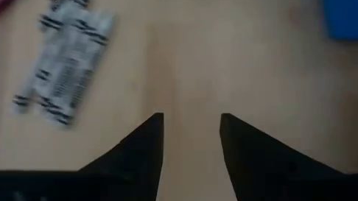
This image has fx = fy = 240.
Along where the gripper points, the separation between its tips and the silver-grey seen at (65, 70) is 0.07 m.
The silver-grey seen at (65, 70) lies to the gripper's left.
